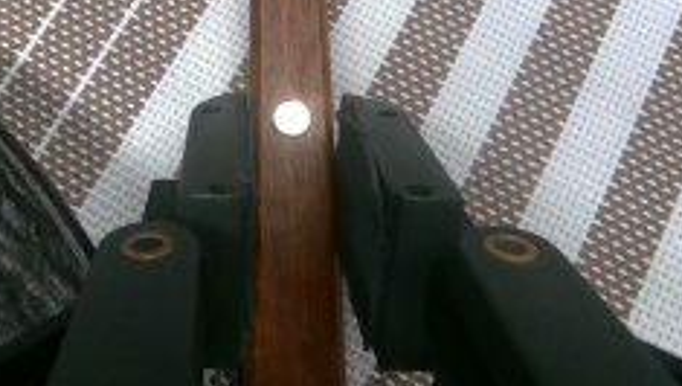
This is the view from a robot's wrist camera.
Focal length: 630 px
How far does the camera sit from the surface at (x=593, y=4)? About 12.8 centimeters.
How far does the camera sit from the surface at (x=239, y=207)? About 7.5 centimeters.
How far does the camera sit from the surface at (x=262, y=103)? About 9.3 centimeters.
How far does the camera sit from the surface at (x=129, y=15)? About 11.3 centimeters.
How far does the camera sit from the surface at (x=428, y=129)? About 11.9 centimeters.
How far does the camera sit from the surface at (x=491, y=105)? About 12.1 centimeters.
